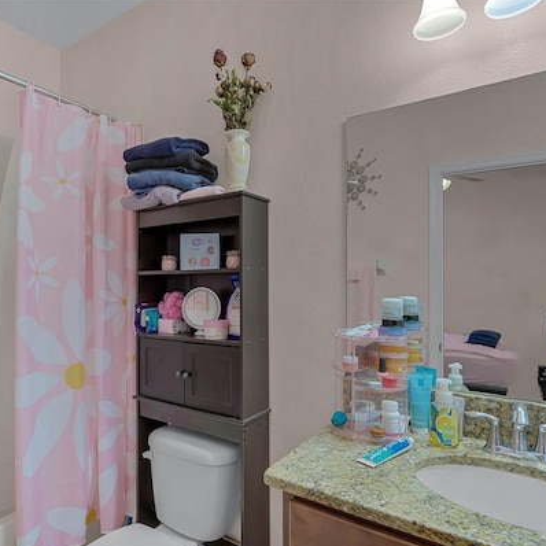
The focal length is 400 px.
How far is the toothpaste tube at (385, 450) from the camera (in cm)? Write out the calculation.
Endpoints: (360, 464), (413, 439)
Actual size: about 14.7 cm
Apparent size = sqrt((413 - 360)^2 + (464 - 439)^2) = 59 px
Distance = focal length * actual size / apparent size = 400 * 14.7 / 59 = 99.7 cm
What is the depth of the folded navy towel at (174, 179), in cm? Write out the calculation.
Endpoints: (126, 182), (211, 182)
Actual size: about 31.8 cm
Apparent size = 211 - 126 = 85 px
Distance = focal length * actual size / apparent size = 400 * 31.8 / 85 = 149.6 cm
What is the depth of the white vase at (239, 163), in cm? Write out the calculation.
Endpoints: (238, 128), (238, 190)
Actual size: about 22.2 cm
Apparent size = 190 - 128 = 62 px
Distance = focal length * actual size / apparent size = 400 * 22.2 / 62 = 143.2 cm
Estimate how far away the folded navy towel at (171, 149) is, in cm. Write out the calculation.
Endpoints: (123, 152), (208, 145)
Actual size: about 32.3 cm
Apparent size = sqrt((208 - 123)^2 + (152 - 145)^2) = 85 px
Distance = focal length * actual size / apparent size = 400 * 32.3 / 85 = 152.0 cm
